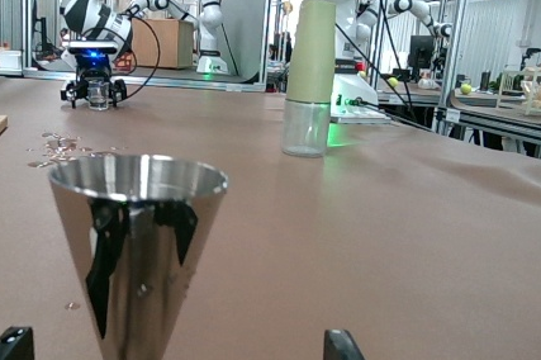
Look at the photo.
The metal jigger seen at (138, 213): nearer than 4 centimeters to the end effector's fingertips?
no
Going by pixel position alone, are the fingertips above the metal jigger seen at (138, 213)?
no
